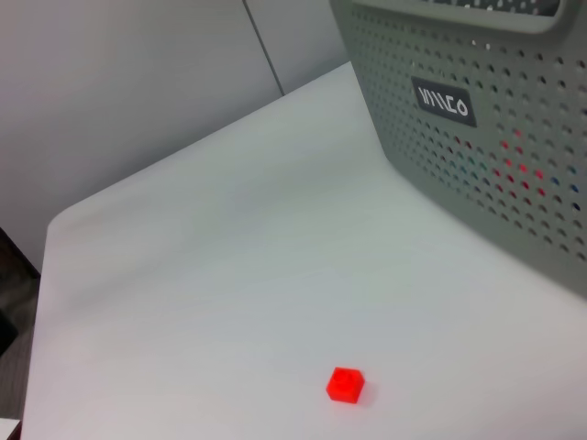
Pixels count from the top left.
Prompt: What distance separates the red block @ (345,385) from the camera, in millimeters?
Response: 301 millimeters.

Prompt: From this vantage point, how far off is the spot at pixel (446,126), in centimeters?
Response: 31.4 centimeters.

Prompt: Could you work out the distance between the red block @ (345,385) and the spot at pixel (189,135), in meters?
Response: 0.473 meters.

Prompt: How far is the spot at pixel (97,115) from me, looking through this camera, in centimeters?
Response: 65.4 centimeters.

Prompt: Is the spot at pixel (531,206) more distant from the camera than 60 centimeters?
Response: No.

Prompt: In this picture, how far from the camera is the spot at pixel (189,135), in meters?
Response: 0.698 meters.

